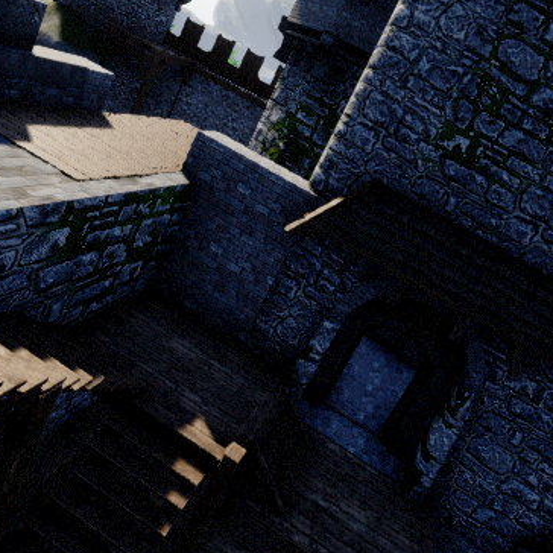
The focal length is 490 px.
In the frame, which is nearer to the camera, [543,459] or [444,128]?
[444,128]

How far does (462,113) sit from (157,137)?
24.8 feet

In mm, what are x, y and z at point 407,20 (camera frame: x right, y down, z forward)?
(2544, -4954, 8652)

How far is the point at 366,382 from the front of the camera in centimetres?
1421

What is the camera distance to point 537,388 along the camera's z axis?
31.6 ft

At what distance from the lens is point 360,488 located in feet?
34.2

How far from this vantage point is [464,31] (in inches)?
328

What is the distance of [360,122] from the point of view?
9.41 meters

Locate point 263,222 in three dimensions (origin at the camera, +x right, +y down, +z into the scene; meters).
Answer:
(-0.24, -1.22, 10.50)

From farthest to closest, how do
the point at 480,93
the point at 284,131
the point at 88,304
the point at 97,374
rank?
the point at 284,131 → the point at 88,304 → the point at 480,93 → the point at 97,374

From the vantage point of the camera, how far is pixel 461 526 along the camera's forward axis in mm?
10941

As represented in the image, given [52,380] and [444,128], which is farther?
[444,128]

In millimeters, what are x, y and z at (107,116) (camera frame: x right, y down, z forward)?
(-4143, -4021, 12022)

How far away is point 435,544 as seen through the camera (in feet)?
36.5

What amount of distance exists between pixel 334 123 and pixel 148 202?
24.0 feet

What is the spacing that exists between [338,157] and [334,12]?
20.2 feet

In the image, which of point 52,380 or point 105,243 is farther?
point 105,243

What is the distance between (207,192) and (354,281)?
377 centimetres

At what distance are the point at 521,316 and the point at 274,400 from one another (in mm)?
5048

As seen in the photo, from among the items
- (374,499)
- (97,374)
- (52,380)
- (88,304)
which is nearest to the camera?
(52,380)

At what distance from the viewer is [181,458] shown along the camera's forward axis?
828cm

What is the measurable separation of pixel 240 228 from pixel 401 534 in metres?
6.82

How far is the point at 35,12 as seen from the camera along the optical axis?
30.4 ft
